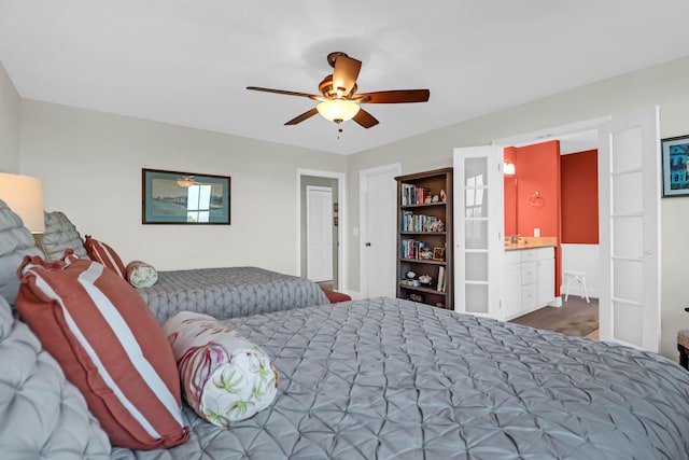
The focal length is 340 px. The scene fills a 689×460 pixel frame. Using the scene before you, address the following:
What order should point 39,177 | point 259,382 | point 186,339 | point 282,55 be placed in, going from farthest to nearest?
1. point 39,177
2. point 282,55
3. point 186,339
4. point 259,382

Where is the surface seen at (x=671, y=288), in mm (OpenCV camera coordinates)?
(2571, 457, 2668)

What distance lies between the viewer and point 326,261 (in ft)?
23.8

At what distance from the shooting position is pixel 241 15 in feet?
6.88

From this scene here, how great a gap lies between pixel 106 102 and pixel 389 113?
9.81 ft

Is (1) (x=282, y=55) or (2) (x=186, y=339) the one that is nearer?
(2) (x=186, y=339)

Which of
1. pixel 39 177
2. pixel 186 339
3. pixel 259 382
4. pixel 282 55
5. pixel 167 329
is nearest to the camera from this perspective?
pixel 259 382

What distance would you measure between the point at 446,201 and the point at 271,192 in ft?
8.15

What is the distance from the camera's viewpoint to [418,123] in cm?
421

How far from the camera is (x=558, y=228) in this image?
17.5 feet

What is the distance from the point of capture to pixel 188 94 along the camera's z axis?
328cm

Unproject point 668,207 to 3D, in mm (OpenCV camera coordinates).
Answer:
(2571, -180, 2695)

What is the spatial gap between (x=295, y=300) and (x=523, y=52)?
8.66ft

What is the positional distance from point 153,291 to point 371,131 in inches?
128

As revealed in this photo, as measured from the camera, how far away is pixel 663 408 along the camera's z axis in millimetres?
941

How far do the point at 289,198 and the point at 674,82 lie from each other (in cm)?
430

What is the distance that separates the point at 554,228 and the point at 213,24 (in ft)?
17.8

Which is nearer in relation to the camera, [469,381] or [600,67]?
[469,381]

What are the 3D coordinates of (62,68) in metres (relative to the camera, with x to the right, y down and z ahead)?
(-2.32, -1.33, 2.79)

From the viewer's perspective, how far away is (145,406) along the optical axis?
0.74 m

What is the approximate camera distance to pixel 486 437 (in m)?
0.78

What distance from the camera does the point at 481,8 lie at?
2039mm

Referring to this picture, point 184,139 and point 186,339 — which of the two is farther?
point 184,139
